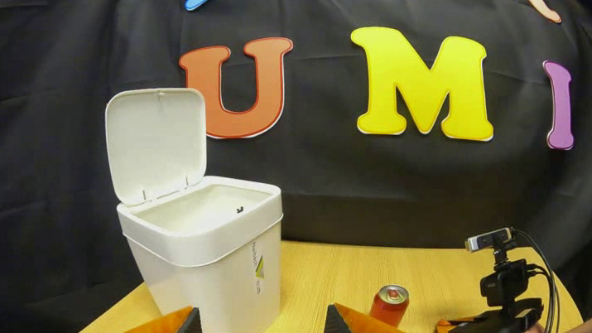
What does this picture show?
A white bin with its lid open stands on a wooden table near a drink can and a small camera on a mount, in front of a black cloth with colourful letters on it.
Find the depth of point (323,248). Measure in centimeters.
70.7
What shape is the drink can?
A cylinder
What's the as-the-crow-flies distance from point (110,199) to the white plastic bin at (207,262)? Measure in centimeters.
61.9
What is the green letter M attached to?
The letter M is yellow, not green, and it is on the black cloth.
